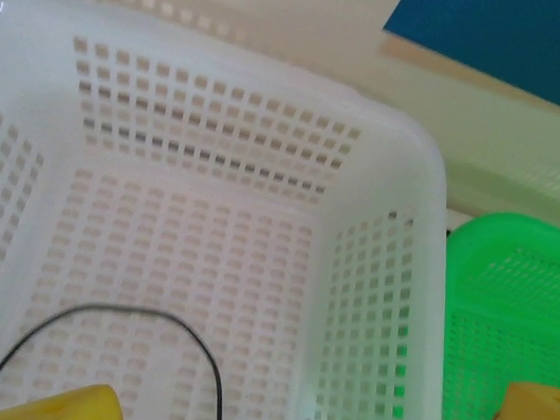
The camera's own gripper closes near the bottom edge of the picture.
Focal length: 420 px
From this vantage point, how far off is the green basket seen at (528,283) (inches)?
=> About 12.2 inches
How far away along the pointing direction is the white basket seen at (152,165) from the gripper fingertips (inches)?
=> About 8.3 inches
To center the gripper on the white basket seen at (152,165), go left or right?
=> Left
Based on this wrist cam shot, is the green basket seen at (528,283) left of where the TCP is now?
=> No
